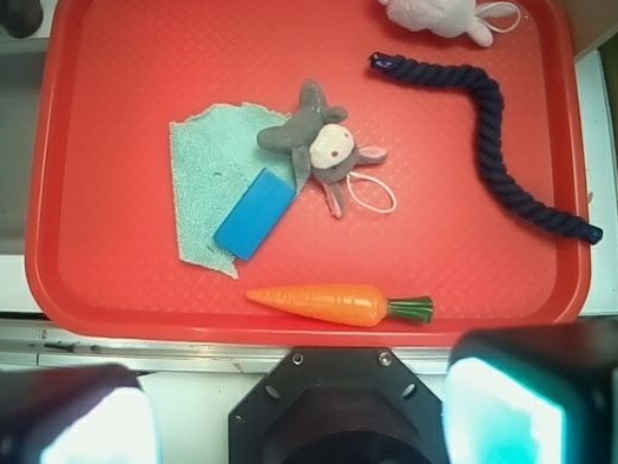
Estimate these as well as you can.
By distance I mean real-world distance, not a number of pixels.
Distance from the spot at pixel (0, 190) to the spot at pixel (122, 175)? 0.098 metres
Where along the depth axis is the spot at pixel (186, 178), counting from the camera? 0.277 metres
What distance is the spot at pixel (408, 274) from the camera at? 0.287 metres
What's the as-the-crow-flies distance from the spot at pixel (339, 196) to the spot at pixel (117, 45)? 0.208 metres
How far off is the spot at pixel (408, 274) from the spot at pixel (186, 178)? 0.175 metres
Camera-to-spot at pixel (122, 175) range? 0.282 metres
